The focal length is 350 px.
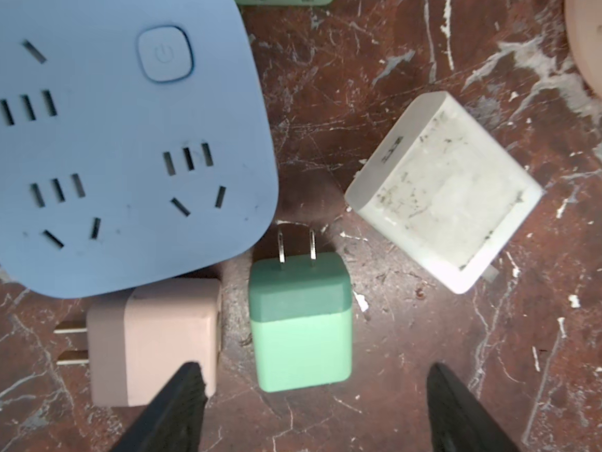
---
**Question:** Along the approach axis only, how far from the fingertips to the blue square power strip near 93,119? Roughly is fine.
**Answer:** 2 in

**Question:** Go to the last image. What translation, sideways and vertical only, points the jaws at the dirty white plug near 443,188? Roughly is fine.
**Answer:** Right by 2 in, up by 1 in

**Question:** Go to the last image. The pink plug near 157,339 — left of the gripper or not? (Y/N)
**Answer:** Y

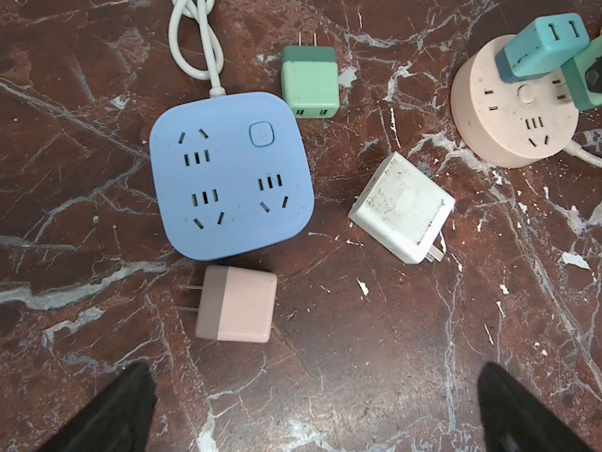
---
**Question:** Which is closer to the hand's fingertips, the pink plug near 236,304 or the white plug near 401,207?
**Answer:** The pink plug

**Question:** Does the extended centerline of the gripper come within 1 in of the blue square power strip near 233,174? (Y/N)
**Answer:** N

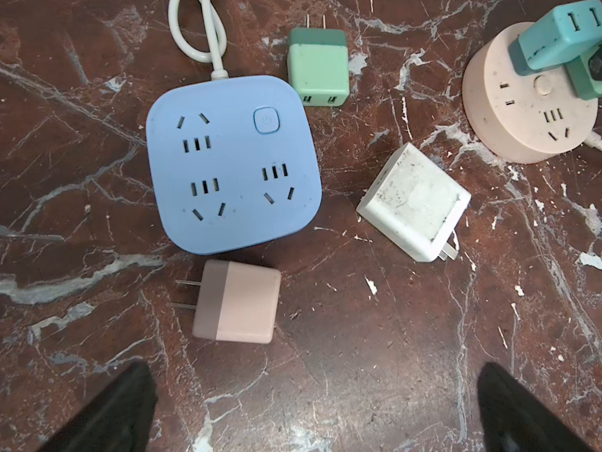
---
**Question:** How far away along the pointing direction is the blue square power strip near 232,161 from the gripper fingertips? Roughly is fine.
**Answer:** 5 in

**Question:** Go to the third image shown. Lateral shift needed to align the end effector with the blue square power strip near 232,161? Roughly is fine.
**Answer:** Left by 2 in

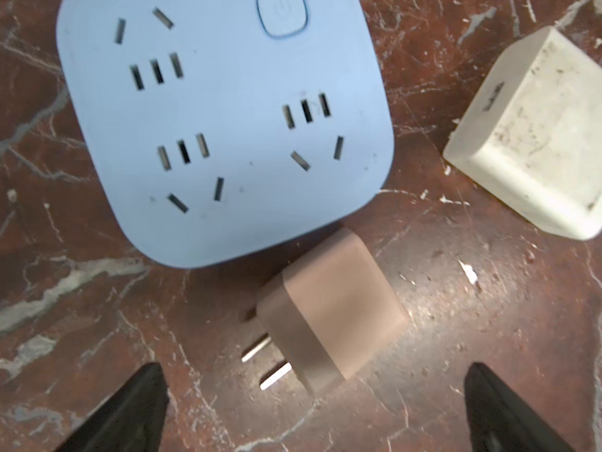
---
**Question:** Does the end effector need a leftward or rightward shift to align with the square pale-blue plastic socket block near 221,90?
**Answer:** Left

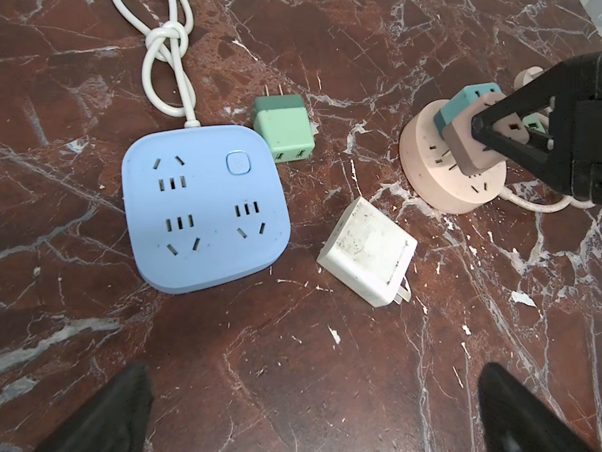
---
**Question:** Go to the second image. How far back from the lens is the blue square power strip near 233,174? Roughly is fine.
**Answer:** 9 in

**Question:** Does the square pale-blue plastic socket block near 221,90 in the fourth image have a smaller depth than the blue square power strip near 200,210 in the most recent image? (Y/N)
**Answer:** Y

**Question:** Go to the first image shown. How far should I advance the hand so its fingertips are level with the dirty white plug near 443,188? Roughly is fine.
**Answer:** 2 in

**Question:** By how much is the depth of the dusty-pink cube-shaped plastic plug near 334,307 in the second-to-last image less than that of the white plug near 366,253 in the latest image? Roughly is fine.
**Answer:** 5 in

